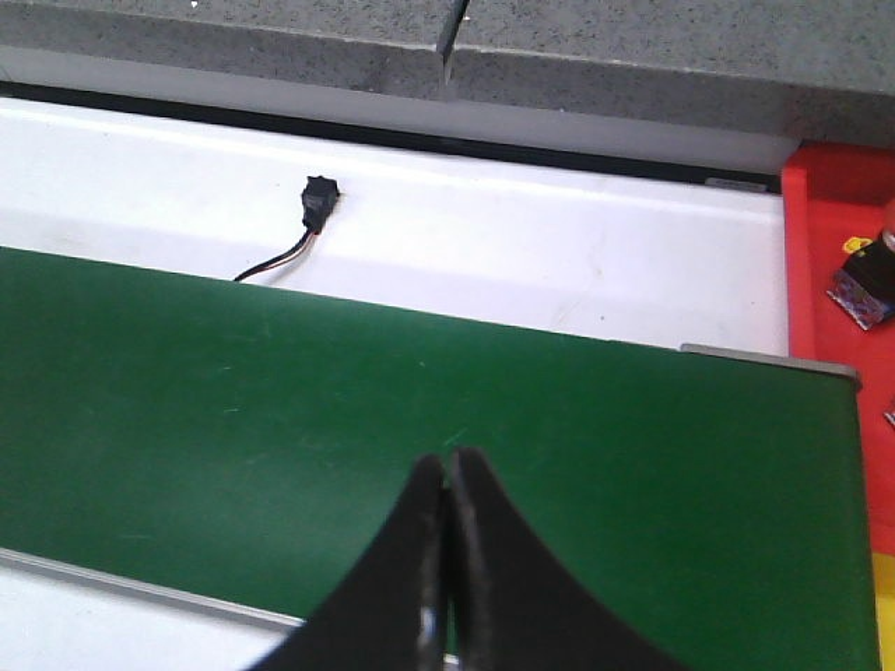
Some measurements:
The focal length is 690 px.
**Question:** Say how far the tool tip is from the red tray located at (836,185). Answer in millimetres.
**Answer:** 417

